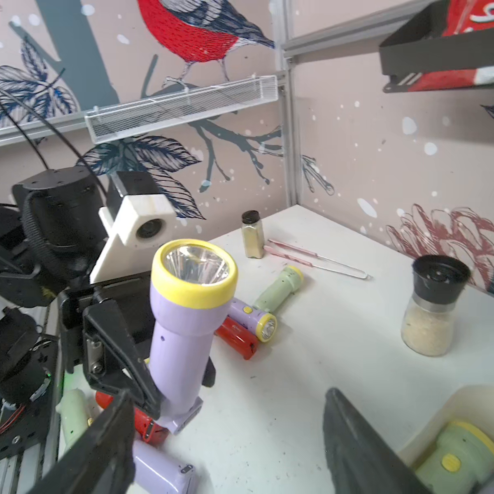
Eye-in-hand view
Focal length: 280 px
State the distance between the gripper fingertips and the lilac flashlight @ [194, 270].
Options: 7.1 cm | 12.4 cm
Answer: 7.1 cm
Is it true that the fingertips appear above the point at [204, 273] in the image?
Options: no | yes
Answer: no
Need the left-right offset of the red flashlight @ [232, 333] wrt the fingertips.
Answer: Right by 0.3 cm.
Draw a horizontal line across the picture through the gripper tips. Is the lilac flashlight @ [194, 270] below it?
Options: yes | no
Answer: no
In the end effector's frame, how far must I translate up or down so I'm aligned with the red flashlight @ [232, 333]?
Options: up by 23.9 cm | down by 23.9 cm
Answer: down by 23.9 cm
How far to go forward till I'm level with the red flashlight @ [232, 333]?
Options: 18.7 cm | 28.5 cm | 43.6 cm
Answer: 28.5 cm
